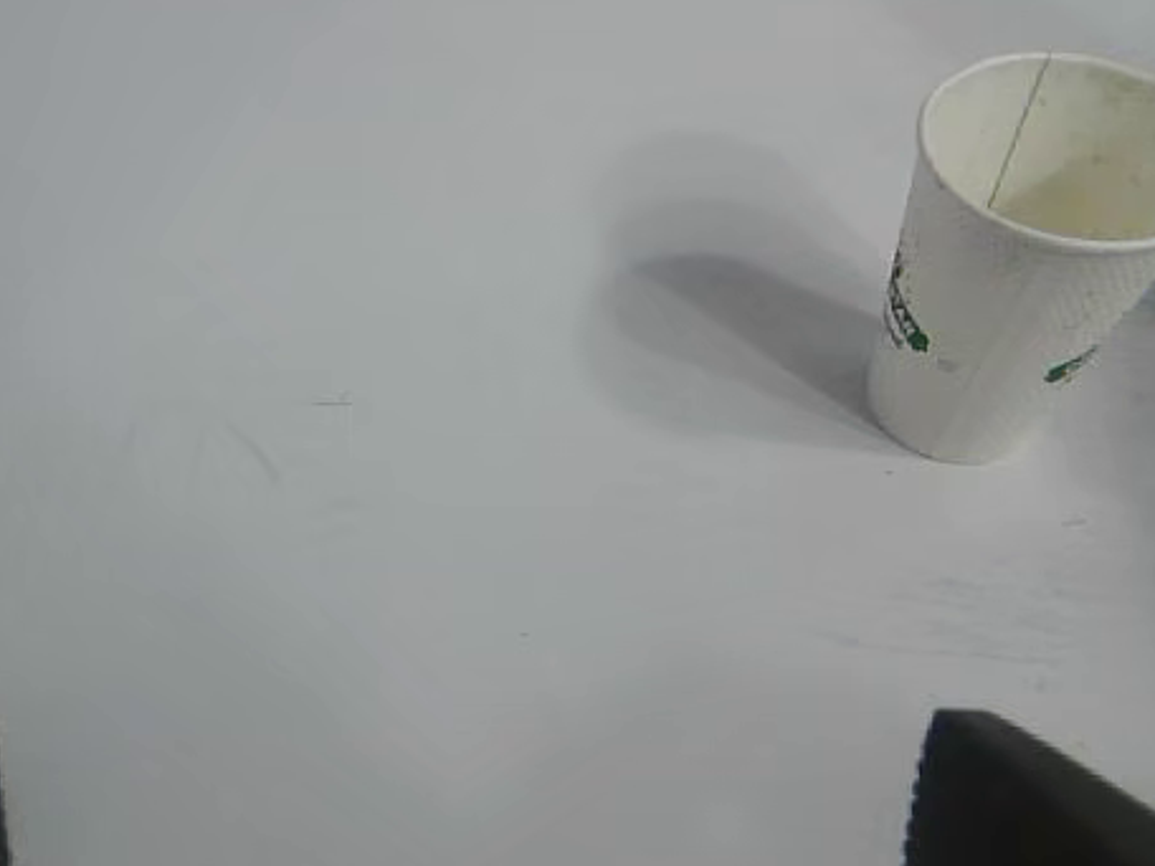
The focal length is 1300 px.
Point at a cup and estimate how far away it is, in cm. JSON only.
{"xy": [1070, 175], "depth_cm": 43.4}
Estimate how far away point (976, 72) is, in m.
0.409
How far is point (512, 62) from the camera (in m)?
0.595
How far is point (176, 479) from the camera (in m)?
0.456
